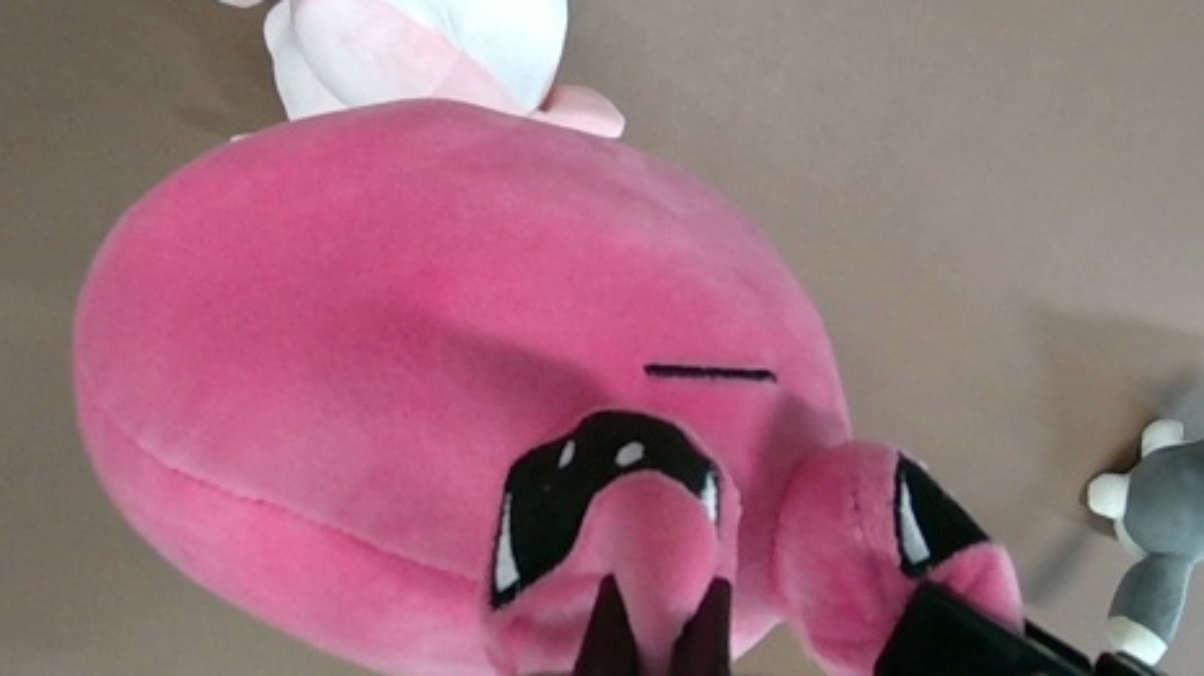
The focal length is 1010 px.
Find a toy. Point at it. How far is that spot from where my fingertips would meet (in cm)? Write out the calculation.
Where the fingertips would meet: at (662, 673), depth ≈ 16.4 cm
Toy: at (425, 366), depth ≈ 20.0 cm
Forward = object depth - fingertip depth = 20.0 - 16.4 = 3.6 cm
Right of the fingertips ≈ -4.9 cm
Down from the fingertips ≈ -4.8 cm
Straight-line distance = √(forward² + right² + down²) = √(3.6² + (-4.9)² + (-4.8)²) = 7.7 cm
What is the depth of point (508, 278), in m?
0.207
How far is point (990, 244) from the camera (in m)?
0.737
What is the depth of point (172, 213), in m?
0.207
